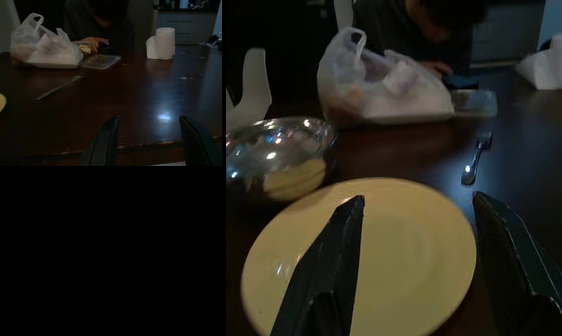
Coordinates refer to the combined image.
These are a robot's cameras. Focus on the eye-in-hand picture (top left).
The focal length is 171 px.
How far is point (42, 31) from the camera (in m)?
0.669
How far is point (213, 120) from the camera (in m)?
0.318
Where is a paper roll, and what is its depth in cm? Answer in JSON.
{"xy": [164, 43], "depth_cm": 69.4}
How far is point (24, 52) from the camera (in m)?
0.586
